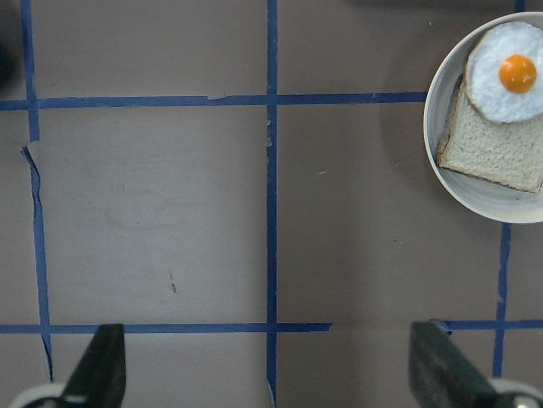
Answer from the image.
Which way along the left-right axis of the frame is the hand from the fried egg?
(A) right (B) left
B
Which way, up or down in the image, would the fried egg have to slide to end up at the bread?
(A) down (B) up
A
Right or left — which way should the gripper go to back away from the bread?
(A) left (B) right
A
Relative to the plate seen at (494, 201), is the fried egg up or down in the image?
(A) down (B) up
B
